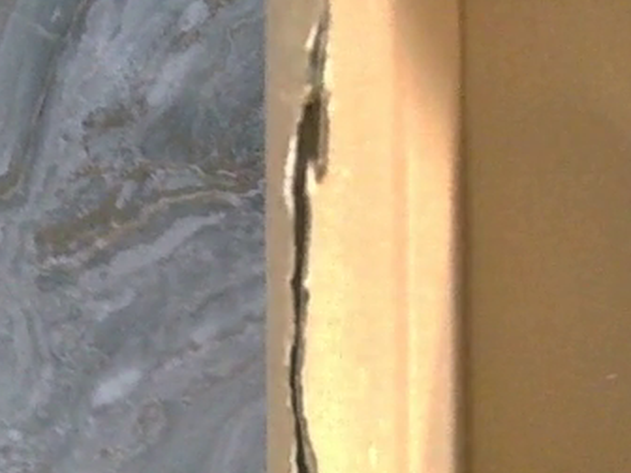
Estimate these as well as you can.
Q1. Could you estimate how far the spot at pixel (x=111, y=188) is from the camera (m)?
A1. 0.376 meters.

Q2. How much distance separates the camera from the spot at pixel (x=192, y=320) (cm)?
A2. 34.7 centimeters.

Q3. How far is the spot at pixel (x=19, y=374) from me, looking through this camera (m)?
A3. 0.381 meters.

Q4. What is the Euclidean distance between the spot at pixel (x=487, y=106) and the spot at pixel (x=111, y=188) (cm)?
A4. 18.9 centimeters.

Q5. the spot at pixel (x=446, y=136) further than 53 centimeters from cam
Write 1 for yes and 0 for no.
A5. 0

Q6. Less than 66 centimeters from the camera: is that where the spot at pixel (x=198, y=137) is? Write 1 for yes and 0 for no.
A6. 1

